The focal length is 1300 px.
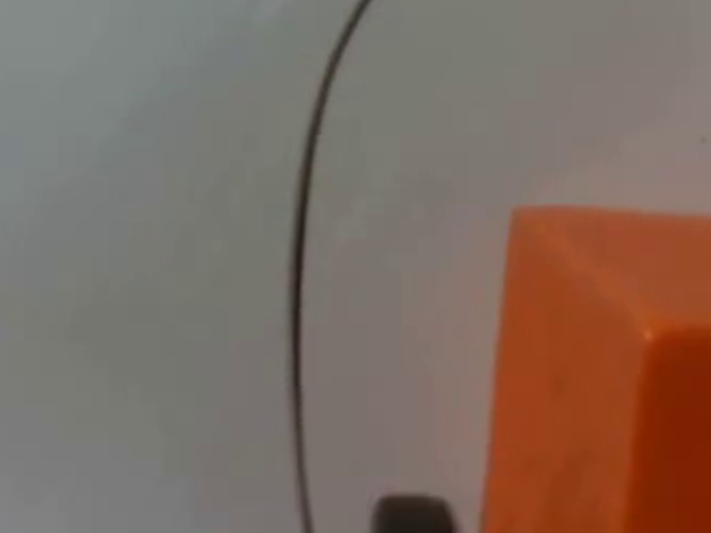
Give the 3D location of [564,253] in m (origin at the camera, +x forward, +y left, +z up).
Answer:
(0.115, -0.018, 0.001)

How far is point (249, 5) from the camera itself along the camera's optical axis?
0.135m

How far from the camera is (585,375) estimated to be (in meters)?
0.103

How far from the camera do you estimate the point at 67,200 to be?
0.451 feet

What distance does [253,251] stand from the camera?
13.9 centimetres

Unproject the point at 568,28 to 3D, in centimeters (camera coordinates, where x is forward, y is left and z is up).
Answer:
(13.6, -2.2, 2.5)

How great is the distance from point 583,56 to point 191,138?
0.137ft

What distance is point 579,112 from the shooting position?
0.137 meters

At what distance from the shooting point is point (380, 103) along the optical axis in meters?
0.137

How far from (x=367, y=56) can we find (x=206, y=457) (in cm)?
4.7

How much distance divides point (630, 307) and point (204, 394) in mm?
59

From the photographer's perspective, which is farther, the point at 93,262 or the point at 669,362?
the point at 93,262

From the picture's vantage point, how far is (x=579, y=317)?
10.7cm

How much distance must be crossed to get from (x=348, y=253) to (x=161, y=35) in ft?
0.099

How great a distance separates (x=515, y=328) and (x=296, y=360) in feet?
0.081

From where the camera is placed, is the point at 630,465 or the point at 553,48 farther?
the point at 553,48

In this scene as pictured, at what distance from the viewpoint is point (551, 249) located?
118 mm

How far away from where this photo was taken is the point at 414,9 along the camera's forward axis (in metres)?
0.136

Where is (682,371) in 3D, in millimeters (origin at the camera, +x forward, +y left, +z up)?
(89, -22, -7)

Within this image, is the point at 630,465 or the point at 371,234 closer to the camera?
the point at 630,465
